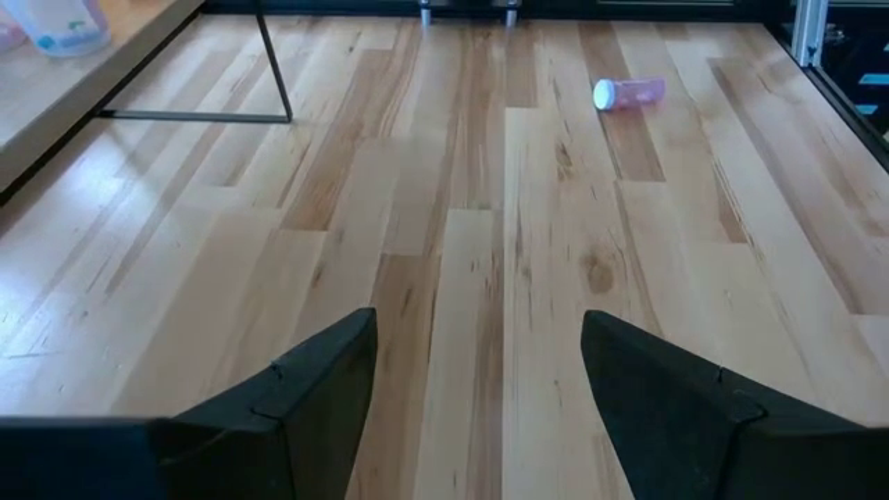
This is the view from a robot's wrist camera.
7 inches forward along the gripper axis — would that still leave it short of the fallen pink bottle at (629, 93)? yep
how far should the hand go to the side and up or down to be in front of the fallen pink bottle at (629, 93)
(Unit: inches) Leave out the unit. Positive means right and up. 6.4, 2.1
